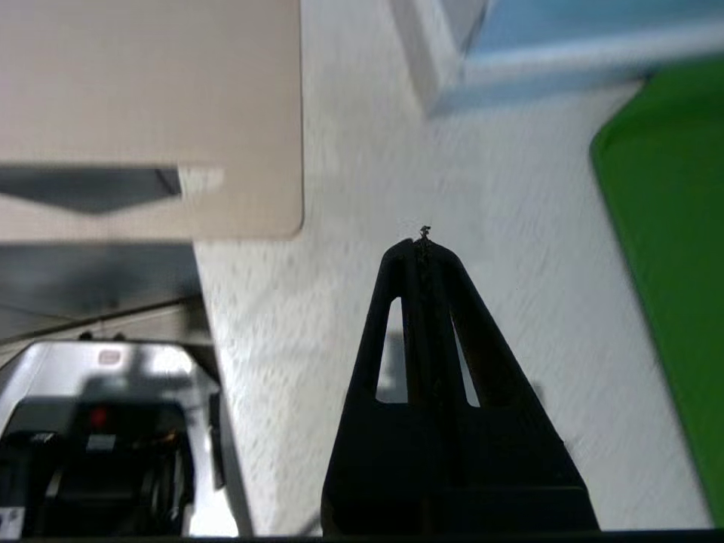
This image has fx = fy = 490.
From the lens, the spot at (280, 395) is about 29 centimetres away.
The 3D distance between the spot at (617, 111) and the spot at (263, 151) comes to 27 centimetres.
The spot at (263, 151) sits 32 centimetres from the camera.
